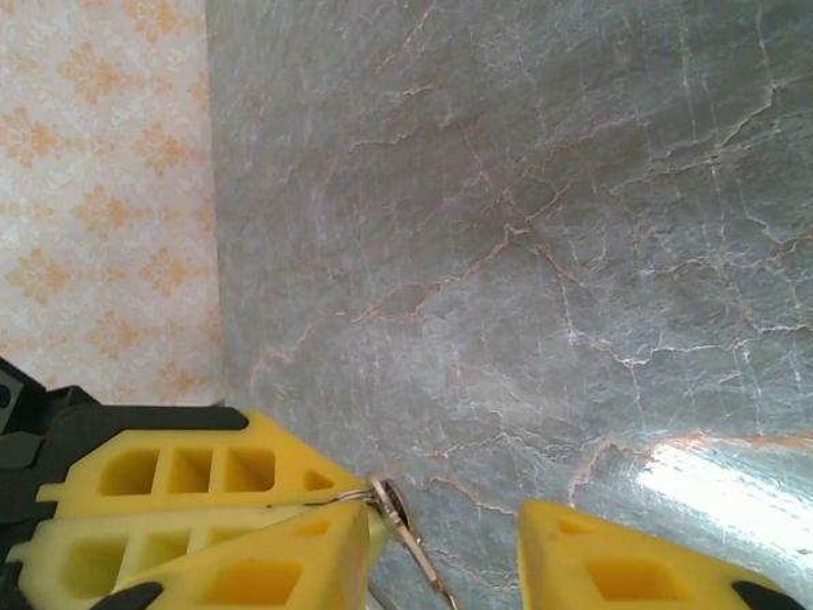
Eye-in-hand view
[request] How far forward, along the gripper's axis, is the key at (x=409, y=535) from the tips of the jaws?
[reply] 1.0 cm.
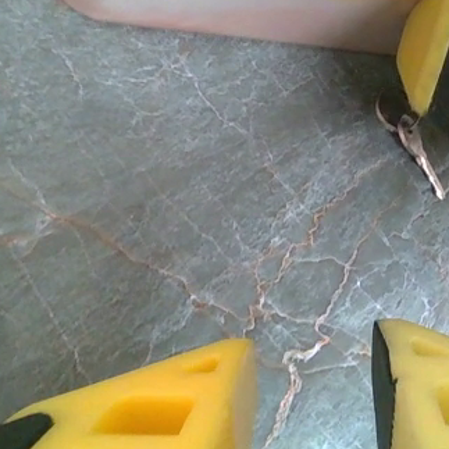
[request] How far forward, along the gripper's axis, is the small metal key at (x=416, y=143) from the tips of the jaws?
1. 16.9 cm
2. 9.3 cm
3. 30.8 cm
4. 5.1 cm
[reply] 2
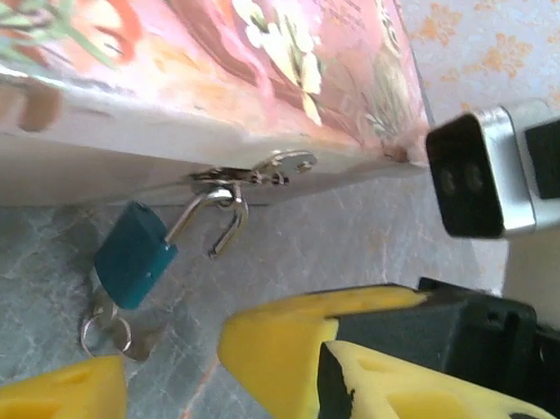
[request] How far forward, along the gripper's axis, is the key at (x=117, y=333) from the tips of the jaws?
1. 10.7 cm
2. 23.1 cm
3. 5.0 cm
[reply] 3
